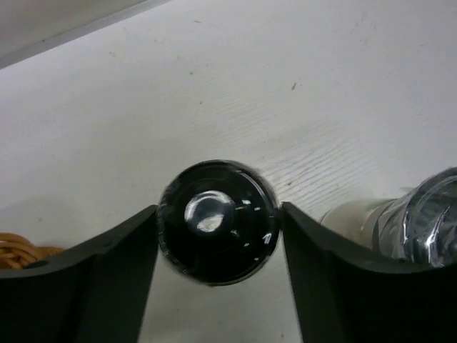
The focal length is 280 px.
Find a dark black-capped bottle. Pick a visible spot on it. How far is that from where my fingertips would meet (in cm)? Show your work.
Where the fingertips would meet: pixel (220, 210), depth: about 14.9 cm
Dark black-capped bottle: pixel (219, 223), depth: about 11.6 cm
Forward = object depth - fingertip depth = 11.6 - 14.9 = -3.3 cm
Right of the fingertips: about 0.1 cm
Down from the fingertips: about 0.1 cm
Distance = sqrt(forward^2 + right^2 + down^2) = sqrt((-3.3)^2 + 0.1^2 + 0.1^2) = 3.3 cm
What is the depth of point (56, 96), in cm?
26.9
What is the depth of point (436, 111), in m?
0.24
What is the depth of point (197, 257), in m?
0.12
